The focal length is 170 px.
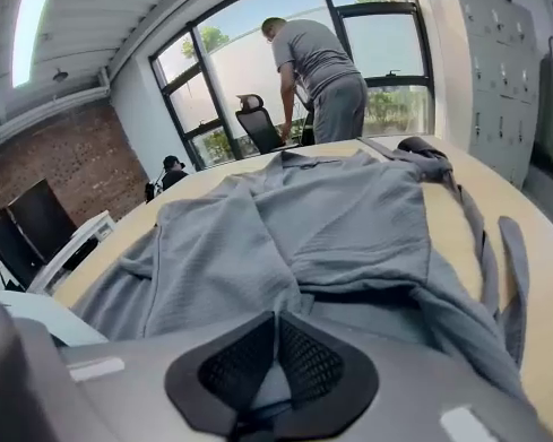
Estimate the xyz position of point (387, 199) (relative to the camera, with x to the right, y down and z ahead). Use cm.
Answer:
(10.8, -2.2, 14.9)

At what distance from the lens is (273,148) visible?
1.49 m

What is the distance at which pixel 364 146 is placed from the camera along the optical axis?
0.40 m

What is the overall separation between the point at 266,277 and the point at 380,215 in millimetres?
117

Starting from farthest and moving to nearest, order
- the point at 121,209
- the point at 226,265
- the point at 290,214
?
the point at 121,209 > the point at 290,214 > the point at 226,265

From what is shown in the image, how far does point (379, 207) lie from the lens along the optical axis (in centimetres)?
14.7

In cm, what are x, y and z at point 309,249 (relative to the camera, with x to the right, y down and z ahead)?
(2.7, 2.3, 13.9)

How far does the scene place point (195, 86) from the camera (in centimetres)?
193.4

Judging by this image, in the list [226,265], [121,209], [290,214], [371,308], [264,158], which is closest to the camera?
[371,308]

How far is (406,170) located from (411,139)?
173 mm

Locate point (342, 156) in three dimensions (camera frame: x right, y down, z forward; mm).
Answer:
(142, -142, 347)

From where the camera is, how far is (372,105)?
1.60m

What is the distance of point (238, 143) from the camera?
2.34m

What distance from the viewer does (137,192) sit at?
270.2 centimetres

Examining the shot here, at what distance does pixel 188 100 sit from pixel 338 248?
9.825 feet

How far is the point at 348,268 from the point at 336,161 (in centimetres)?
27.0

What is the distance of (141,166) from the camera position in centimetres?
276.7

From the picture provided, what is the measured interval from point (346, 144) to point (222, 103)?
2273 millimetres

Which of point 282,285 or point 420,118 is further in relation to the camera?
point 420,118

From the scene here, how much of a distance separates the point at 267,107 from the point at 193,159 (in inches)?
60.26

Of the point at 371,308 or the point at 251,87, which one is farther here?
the point at 251,87

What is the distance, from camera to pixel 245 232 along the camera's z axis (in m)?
0.17

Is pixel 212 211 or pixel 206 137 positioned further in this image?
pixel 206 137
